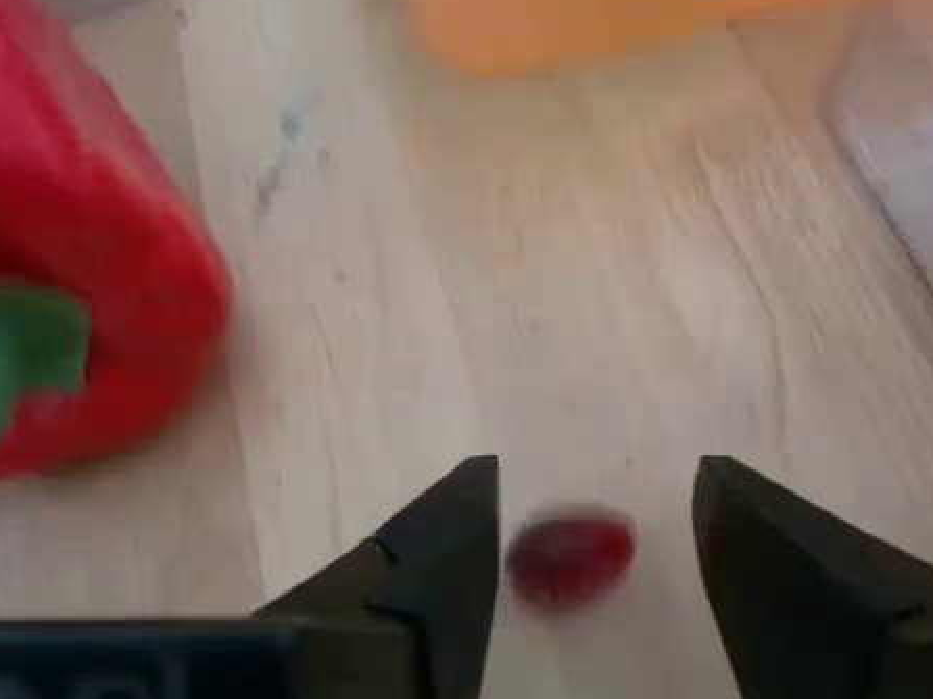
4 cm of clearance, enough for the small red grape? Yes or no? Yes.
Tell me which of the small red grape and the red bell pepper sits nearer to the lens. The red bell pepper.
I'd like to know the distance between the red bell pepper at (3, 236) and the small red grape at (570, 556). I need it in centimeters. About 9.6 cm.
